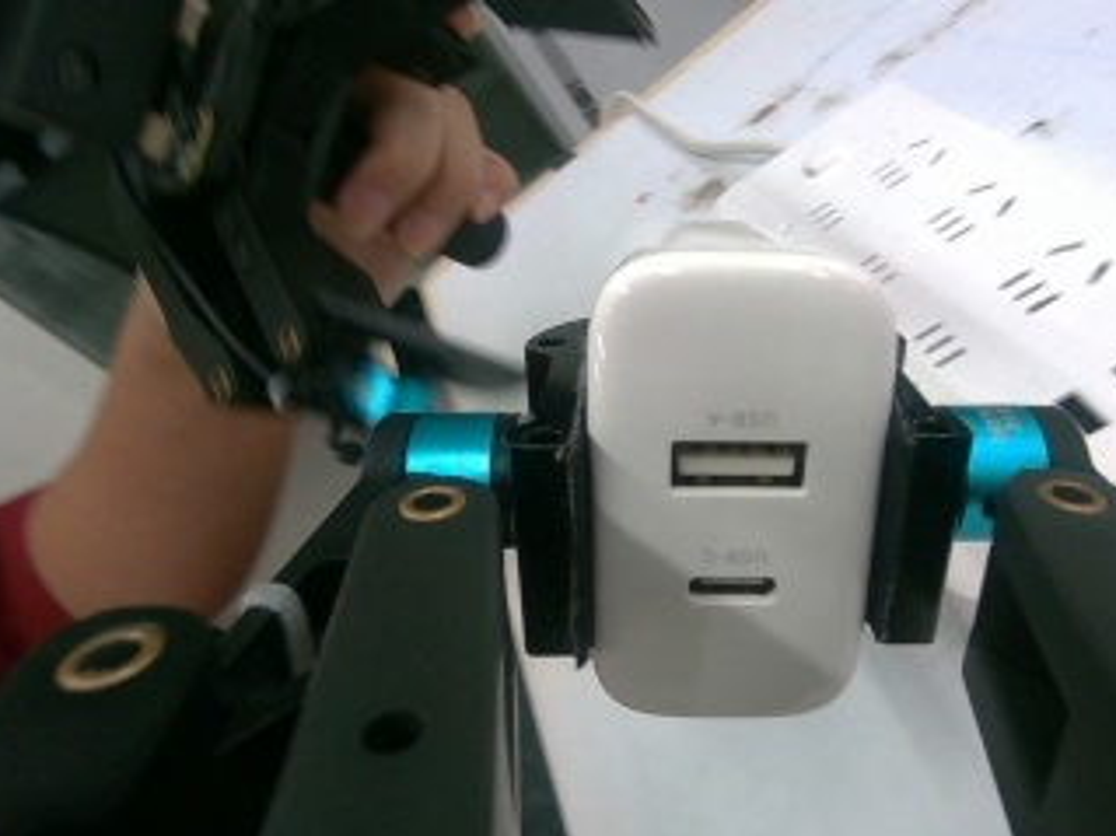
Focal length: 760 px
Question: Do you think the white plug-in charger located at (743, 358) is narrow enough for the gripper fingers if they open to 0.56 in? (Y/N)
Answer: N

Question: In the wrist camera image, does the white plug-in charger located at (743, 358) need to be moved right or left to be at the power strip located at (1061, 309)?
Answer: right

